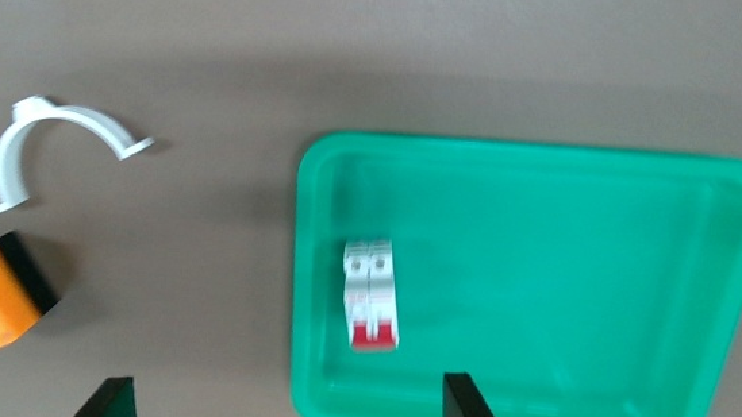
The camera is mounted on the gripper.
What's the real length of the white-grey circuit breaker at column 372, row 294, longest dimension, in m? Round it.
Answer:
Around 0.08 meters long.
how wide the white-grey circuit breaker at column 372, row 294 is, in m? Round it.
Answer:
Something like 0.04 meters.
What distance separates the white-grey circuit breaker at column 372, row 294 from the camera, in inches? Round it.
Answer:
Its depth is about 15 inches.
